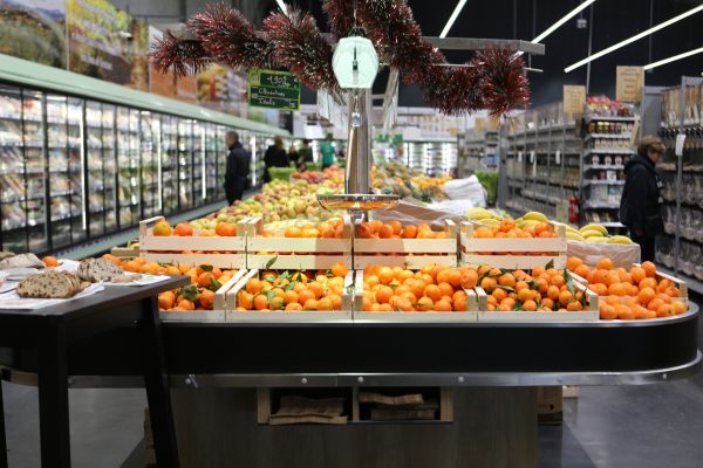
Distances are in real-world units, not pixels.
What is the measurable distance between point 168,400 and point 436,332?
101 cm

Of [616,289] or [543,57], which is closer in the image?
[616,289]

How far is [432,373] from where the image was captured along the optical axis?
2920 millimetres

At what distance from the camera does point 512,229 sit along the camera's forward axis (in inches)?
141

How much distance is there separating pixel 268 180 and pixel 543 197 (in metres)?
5.26

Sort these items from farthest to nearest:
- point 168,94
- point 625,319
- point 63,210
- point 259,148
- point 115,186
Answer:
1. point 259,148
2. point 168,94
3. point 115,186
4. point 63,210
5. point 625,319

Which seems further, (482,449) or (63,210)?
(63,210)

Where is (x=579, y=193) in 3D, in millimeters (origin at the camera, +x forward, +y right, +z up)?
(11633, 3415, 606)

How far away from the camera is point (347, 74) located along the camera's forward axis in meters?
2.77

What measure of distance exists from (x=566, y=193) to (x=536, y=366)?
1049cm

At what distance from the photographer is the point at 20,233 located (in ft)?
24.2

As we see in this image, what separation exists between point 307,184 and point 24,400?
5.02m

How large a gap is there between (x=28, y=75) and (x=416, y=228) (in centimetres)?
460

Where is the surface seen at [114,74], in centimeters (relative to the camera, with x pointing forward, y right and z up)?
(980, -300, 202)

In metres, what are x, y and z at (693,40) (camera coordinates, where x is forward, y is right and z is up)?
(23.78, 10.46, 5.94)

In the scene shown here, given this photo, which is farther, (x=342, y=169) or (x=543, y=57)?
(x=543, y=57)

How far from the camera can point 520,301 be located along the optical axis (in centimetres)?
306

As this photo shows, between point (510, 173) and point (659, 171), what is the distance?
28.1 feet

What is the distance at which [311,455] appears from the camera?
3318 mm

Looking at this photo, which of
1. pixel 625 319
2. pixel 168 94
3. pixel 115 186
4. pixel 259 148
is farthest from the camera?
pixel 259 148

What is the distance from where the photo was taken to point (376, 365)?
115 inches

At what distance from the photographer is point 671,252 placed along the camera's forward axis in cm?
920

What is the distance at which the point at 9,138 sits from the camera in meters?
6.98
